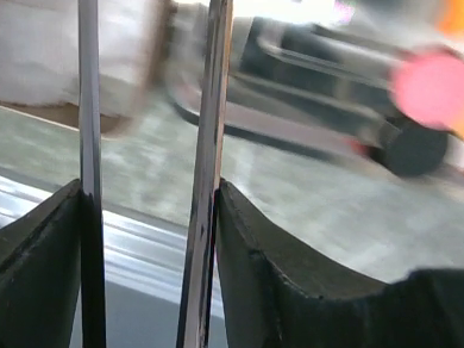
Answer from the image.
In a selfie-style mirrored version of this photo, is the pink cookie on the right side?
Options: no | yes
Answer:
no
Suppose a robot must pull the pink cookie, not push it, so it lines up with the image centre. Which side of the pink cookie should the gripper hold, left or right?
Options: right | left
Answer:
left
